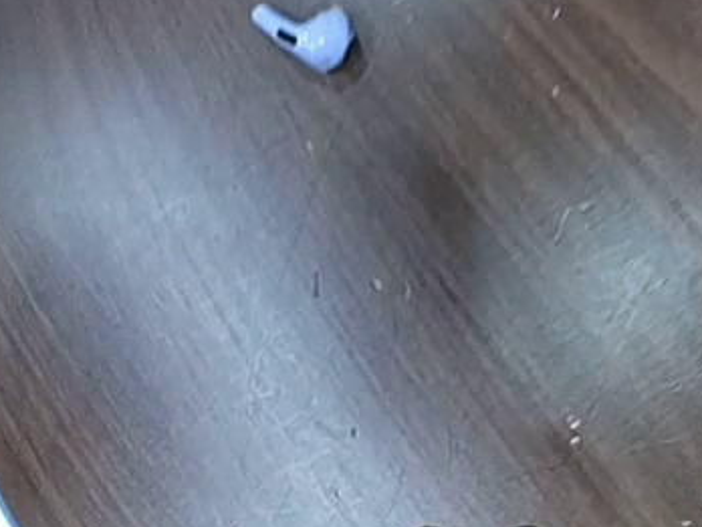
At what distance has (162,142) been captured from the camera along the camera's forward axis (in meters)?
0.203

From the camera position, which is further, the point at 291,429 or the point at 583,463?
the point at 291,429

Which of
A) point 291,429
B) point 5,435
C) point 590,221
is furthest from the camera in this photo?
point 5,435

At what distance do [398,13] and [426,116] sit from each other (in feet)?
0.104

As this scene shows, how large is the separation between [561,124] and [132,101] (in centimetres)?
13.1

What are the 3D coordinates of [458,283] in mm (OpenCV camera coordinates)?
(29, 5, 180)

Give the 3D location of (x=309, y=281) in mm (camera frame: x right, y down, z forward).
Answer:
(-11, 5, 191)

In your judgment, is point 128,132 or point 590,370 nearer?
point 590,370

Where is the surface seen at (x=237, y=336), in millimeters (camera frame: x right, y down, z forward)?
(-33, 21, 196)

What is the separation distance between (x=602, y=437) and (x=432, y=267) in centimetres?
6.5

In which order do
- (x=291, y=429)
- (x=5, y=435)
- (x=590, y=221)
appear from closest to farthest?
(x=590, y=221) < (x=291, y=429) < (x=5, y=435)

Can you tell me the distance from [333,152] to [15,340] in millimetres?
129

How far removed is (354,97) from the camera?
7.39 inches

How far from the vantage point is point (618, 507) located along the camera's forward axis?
0.169m

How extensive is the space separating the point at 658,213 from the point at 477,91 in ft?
0.194

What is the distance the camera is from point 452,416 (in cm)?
18.1

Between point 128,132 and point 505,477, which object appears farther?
point 128,132

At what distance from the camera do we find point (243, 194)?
0.196m

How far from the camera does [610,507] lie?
0.557 feet

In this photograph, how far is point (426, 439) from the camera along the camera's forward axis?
0.183m

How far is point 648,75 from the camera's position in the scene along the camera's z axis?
167mm

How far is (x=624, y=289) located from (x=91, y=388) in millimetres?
164

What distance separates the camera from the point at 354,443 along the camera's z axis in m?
0.188
